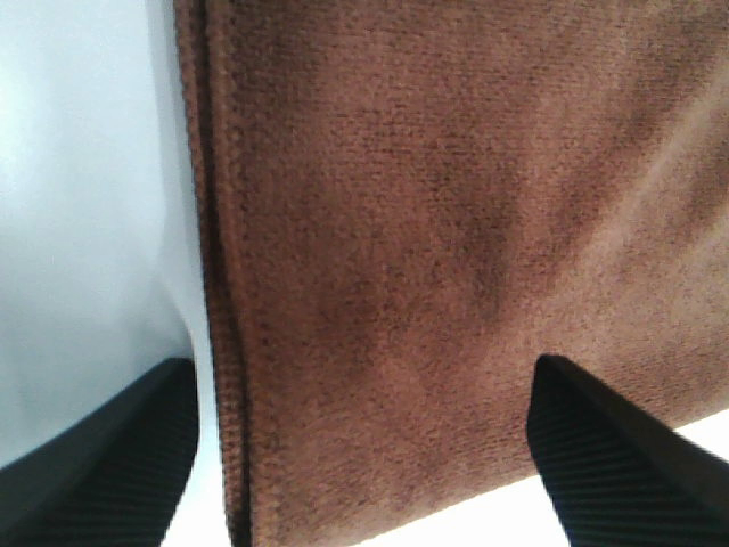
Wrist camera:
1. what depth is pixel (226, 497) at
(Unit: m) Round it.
~0.13 metres.
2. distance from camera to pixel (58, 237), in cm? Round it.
~11 centimetres.
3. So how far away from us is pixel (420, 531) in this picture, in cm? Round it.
~16 centimetres.
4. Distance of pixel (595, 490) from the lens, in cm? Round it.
~9 centimetres.
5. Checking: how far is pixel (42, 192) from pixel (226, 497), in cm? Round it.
~7 centimetres.
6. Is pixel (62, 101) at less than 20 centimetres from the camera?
Yep.
